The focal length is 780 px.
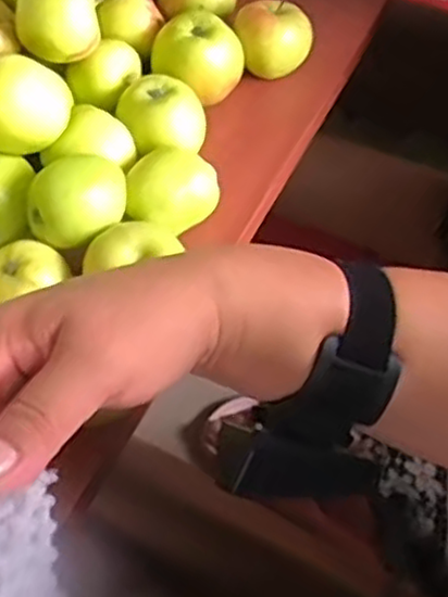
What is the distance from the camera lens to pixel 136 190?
49.3 cm

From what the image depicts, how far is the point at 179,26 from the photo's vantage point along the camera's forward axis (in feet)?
1.837

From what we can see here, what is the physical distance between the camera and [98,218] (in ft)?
1.550

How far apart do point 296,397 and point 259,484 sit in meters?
0.044

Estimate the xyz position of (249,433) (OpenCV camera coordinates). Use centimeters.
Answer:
(1.1, 5.8, 34.9)

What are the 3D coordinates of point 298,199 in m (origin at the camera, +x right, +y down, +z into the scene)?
(0.081, -0.110, 0.857)

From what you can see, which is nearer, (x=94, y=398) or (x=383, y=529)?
(x=94, y=398)

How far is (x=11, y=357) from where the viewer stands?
27.2 centimetres

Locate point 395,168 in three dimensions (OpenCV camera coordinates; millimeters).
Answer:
(170, -131, 784)

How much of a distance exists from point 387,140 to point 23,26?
0.659 m

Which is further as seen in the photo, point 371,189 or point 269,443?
point 371,189

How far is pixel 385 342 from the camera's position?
331 millimetres

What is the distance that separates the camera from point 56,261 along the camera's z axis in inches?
18.30

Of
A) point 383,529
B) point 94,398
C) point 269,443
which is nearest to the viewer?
point 94,398

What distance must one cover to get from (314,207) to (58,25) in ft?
1.372

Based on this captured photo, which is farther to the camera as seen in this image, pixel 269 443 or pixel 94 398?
pixel 269 443

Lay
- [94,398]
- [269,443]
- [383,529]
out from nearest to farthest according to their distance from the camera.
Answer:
[94,398] < [269,443] < [383,529]

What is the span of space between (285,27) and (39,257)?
272 millimetres

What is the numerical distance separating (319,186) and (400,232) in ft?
0.326

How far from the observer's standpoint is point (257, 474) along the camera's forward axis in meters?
0.352

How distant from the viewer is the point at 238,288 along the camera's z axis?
1.007 feet

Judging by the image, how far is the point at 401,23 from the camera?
0.924 meters

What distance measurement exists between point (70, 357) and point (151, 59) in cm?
36.8
